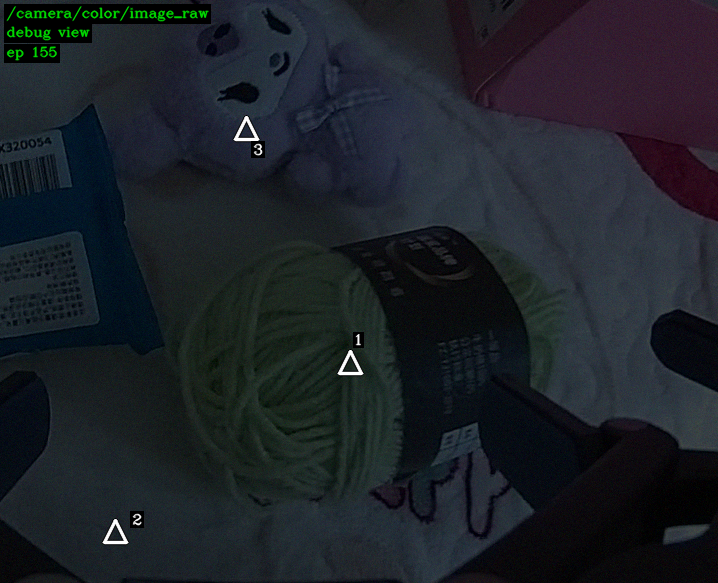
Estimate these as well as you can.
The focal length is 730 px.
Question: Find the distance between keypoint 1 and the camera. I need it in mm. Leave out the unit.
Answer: 188

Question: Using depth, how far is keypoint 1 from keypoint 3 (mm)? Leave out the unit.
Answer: 95

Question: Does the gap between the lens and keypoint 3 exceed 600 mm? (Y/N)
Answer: N.

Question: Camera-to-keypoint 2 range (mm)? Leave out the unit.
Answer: 207

